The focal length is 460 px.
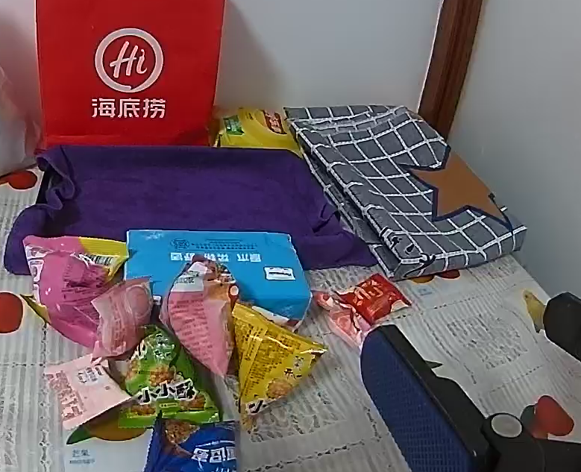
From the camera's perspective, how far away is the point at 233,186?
0.595 m

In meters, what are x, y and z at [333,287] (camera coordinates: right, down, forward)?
(0.046, 0.054, 0.481)

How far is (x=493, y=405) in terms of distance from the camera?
1.267ft

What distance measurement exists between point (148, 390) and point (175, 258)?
117mm

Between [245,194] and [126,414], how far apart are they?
34.1 centimetres

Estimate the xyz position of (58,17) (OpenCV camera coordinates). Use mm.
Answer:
(-257, -254, 435)

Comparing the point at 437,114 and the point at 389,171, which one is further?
the point at 437,114

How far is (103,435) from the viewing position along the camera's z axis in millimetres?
286

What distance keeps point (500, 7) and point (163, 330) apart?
744mm

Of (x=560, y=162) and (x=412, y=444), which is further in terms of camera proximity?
(x=560, y=162)

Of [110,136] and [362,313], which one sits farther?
[110,136]

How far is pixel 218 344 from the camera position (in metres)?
0.304

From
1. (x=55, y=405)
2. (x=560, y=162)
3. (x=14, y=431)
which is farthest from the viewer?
(x=560, y=162)

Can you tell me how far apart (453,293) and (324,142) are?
265 millimetres

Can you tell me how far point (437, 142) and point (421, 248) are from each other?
278 mm

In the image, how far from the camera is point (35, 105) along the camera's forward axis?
0.576 metres

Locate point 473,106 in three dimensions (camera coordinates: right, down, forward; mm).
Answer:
(355, -227, 788)

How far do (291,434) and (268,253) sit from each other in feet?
0.522

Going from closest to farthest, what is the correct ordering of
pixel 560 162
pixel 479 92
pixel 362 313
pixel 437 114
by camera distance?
1. pixel 362 313
2. pixel 560 162
3. pixel 479 92
4. pixel 437 114

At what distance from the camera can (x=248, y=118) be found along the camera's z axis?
67.0 cm

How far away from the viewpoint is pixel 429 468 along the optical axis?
0.082 meters

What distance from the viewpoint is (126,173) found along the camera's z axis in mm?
562

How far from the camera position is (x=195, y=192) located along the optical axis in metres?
0.564
